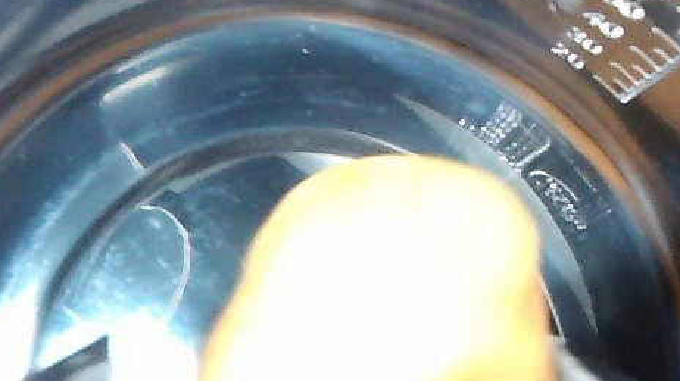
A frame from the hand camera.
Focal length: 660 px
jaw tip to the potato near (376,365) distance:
4 cm
